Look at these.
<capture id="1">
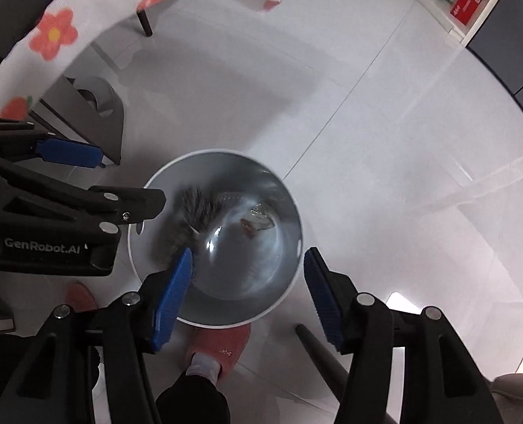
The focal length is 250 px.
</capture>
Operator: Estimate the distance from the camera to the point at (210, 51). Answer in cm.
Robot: Approximately 65.0 centimeters
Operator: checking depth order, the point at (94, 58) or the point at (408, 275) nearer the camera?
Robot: The point at (408, 275)
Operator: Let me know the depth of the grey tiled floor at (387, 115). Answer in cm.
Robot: Approximately 63.3 centimeters
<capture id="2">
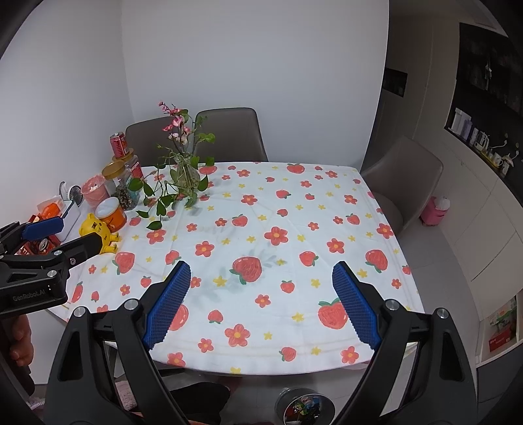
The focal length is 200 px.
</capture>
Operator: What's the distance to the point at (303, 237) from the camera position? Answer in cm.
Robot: Approximately 57.4 centimeters
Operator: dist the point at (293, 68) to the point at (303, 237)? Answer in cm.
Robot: Approximately 101.4 centimeters
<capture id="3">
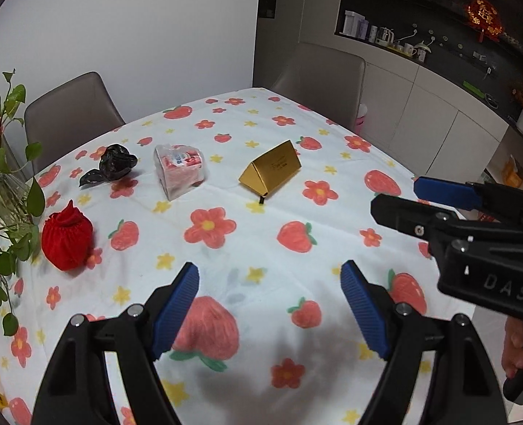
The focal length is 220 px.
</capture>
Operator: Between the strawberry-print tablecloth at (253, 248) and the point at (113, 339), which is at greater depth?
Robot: The strawberry-print tablecloth at (253, 248)
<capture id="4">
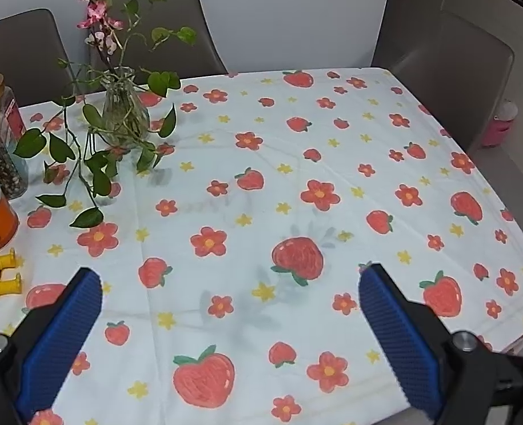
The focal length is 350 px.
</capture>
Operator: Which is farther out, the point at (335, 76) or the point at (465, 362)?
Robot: The point at (335, 76)
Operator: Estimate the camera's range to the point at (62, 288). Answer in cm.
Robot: Approximately 44.2 centimeters
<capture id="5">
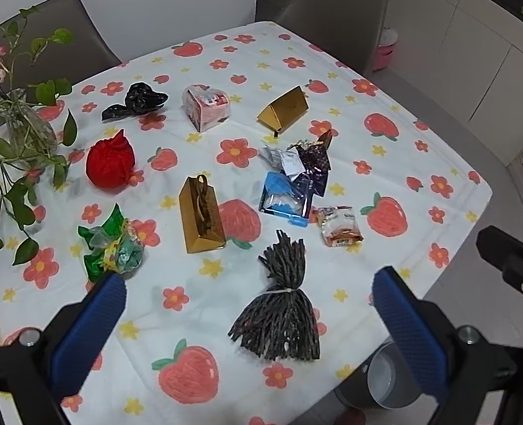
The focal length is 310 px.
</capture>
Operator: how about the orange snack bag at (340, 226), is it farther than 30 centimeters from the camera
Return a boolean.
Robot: True
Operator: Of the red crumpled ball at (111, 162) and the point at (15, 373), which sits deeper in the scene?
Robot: The red crumpled ball at (111, 162)
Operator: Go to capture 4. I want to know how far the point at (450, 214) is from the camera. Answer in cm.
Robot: Approximately 60.3 centimeters
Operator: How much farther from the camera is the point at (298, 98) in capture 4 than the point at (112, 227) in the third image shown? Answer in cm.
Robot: 50.7 centimeters
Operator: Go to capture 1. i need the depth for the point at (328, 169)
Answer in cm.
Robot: Approximately 59.3 centimeters
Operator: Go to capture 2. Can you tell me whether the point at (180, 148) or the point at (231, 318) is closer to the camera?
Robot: The point at (231, 318)
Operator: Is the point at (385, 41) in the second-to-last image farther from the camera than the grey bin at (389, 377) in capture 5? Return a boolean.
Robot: True
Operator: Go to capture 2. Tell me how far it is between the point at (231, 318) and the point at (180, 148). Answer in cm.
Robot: Approximately 56.4 centimeters
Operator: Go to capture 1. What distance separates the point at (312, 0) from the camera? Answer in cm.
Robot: Approximately 73.0 centimeters
